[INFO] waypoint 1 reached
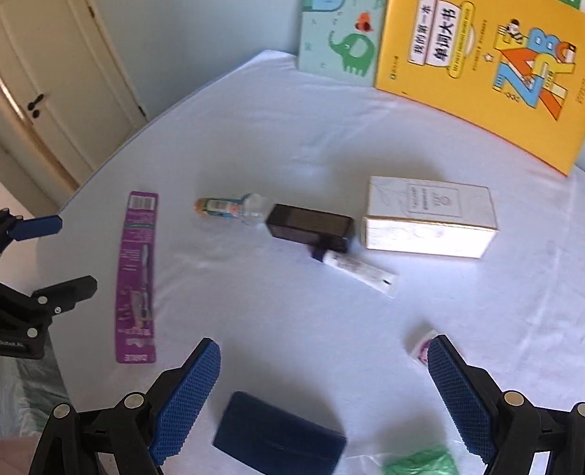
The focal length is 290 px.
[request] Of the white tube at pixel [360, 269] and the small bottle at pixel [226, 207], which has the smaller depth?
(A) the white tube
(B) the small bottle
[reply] (A) the white tube
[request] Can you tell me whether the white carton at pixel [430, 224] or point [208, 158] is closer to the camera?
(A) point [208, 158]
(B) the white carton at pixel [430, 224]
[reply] (B) the white carton at pixel [430, 224]
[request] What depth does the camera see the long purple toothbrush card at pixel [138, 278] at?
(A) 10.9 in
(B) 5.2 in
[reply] (A) 10.9 in
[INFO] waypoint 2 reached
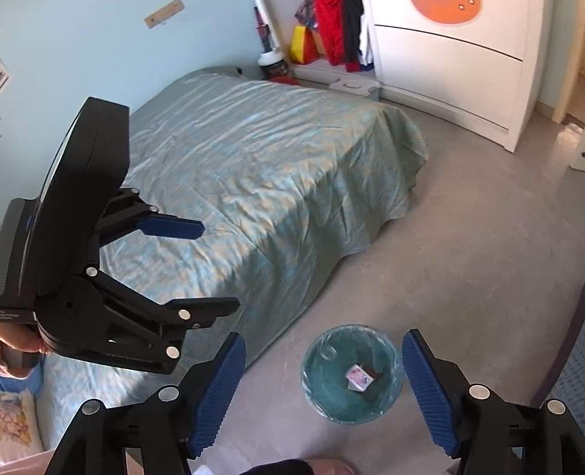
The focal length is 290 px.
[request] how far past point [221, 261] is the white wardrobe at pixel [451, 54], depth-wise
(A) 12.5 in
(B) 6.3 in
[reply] (A) 12.5 in
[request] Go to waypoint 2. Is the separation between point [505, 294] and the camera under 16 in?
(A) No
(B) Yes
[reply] (A) No
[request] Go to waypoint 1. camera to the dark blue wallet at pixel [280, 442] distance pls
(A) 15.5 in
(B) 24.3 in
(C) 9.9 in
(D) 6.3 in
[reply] (D) 6.3 in
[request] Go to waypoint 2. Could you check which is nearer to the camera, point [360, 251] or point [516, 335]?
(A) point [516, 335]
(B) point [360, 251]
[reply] (A) point [516, 335]
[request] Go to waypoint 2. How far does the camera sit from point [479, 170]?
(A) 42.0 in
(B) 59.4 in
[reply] (A) 42.0 in
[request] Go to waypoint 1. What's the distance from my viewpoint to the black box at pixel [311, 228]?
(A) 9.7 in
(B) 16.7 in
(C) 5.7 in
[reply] (A) 9.7 in
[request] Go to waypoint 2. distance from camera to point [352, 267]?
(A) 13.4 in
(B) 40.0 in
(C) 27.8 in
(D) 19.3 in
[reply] (B) 40.0 in
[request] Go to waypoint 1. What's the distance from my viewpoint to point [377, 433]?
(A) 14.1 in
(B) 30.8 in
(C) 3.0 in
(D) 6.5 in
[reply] (D) 6.5 in
